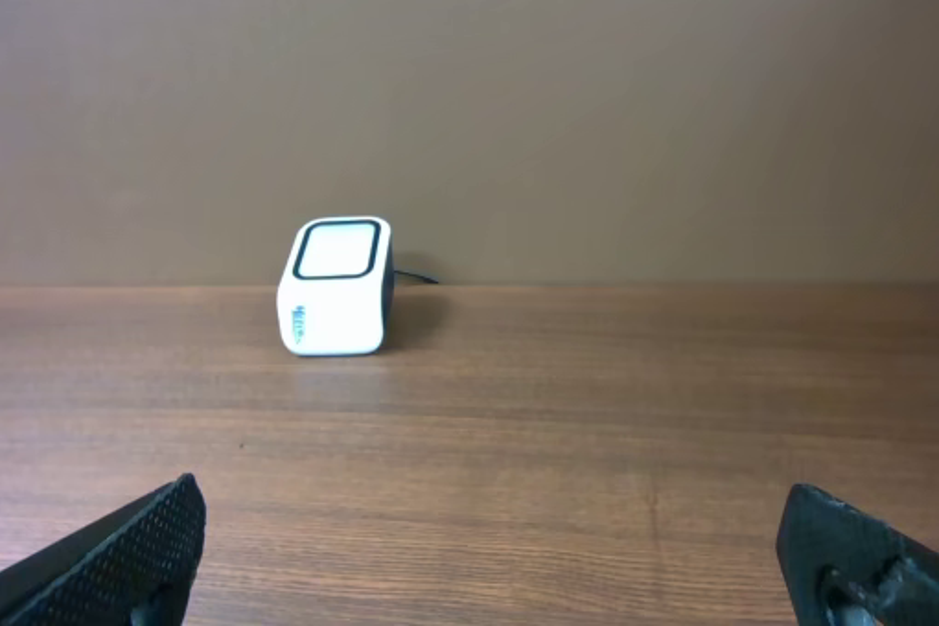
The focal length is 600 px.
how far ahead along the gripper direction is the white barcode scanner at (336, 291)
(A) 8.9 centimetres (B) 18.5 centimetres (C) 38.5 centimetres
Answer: C
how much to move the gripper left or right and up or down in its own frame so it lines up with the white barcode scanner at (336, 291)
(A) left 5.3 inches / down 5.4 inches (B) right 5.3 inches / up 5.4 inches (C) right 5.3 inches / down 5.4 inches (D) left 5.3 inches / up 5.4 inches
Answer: A
